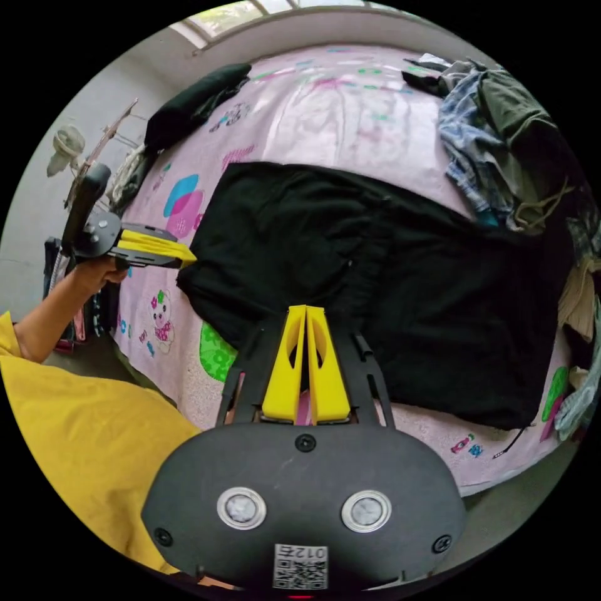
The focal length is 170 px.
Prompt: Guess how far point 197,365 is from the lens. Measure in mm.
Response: 234 millimetres

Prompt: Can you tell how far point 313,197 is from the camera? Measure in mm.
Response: 199 millimetres

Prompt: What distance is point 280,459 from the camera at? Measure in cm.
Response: 3.9 centimetres

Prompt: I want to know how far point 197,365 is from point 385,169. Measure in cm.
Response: 40.1 centimetres

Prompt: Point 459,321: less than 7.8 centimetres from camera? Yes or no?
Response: No

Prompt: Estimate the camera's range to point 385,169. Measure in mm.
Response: 185 millimetres

